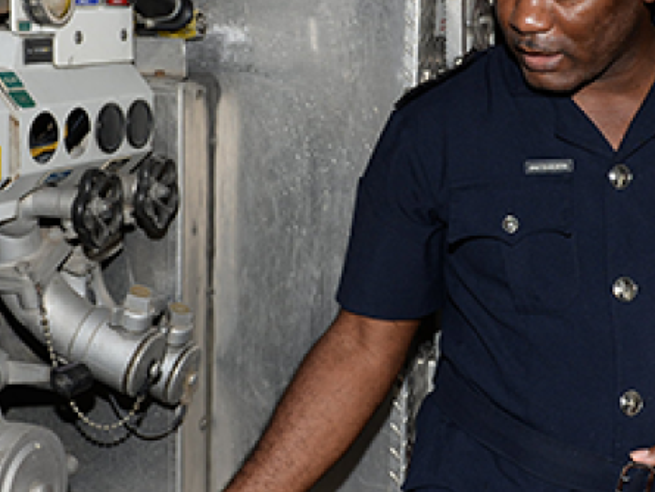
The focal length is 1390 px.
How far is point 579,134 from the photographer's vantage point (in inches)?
82.8

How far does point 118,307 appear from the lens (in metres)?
2.74

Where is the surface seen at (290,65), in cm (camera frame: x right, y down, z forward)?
(-7, -36, 277)

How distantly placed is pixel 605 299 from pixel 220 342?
3.55 ft

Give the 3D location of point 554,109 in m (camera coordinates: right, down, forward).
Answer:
(0.35, -0.21, 2.14)

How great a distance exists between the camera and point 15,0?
8.03 ft

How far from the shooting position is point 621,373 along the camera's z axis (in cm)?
203

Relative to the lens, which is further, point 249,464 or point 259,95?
point 259,95

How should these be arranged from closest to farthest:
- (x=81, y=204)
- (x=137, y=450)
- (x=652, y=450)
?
(x=652, y=450), (x=81, y=204), (x=137, y=450)

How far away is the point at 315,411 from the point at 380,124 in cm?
73

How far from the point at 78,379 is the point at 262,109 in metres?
0.66

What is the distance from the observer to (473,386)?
2153mm

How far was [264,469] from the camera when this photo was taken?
7.10 feet

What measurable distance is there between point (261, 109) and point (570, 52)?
3.06 feet

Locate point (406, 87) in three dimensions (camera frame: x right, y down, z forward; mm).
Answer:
(154, -305, 2666)

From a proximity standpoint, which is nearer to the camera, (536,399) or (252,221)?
(536,399)

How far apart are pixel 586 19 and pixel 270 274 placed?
1.06 metres

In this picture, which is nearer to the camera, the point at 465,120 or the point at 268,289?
the point at 465,120

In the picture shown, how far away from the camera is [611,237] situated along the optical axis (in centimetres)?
206

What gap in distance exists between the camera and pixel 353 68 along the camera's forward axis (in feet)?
8.92

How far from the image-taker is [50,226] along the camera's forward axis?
102 inches

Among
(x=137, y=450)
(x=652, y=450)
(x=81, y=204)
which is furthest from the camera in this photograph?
(x=137, y=450)

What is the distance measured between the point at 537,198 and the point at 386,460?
0.93 meters
